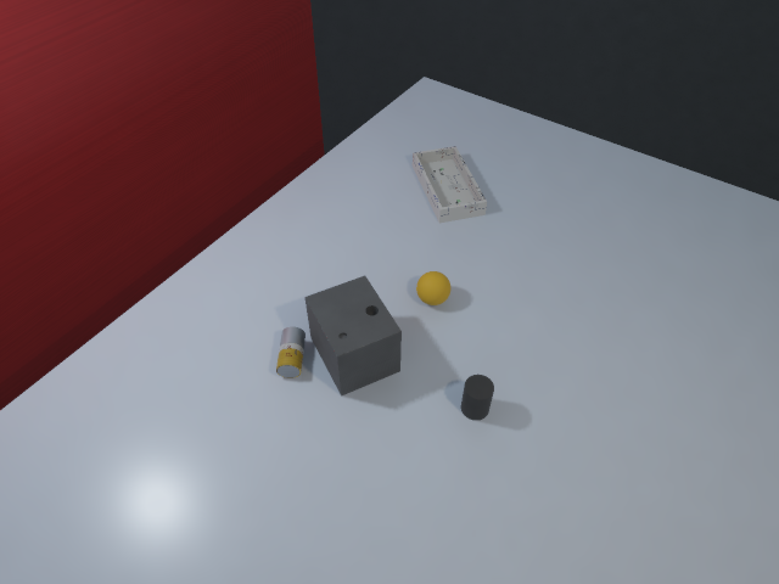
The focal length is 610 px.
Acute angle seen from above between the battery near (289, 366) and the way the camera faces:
0 deg
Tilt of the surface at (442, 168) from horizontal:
0 deg
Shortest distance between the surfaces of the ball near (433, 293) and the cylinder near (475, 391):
11.7cm
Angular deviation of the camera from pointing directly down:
41 deg
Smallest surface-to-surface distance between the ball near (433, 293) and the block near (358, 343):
6.1cm
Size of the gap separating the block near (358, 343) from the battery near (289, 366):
0.6cm
